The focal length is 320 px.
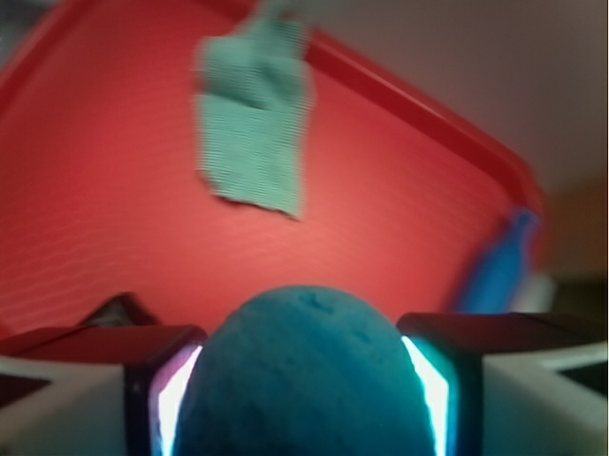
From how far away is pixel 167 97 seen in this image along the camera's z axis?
221 mm

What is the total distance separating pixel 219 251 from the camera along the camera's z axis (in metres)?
0.21

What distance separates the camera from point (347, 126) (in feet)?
0.78

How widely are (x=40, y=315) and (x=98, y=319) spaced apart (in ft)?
0.14

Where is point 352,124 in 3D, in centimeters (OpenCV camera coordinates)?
(4.9, -8.3, 24.0)

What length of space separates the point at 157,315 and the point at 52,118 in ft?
0.52

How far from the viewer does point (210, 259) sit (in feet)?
0.70

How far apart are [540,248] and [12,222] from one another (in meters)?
0.40

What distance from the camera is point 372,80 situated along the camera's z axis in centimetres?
23.7

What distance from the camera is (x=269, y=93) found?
0.740 feet

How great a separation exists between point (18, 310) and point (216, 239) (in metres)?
0.14

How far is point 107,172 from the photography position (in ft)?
0.69

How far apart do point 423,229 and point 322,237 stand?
8.1cm

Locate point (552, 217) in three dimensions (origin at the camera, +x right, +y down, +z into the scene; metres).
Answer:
(0.226, -0.013, 0.254)

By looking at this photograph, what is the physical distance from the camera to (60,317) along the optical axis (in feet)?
0.64

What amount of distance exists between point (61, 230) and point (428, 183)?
0.27m

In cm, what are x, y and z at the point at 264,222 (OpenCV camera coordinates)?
(-1.8, -0.7, 22.2)

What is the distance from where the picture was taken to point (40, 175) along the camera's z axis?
203 millimetres
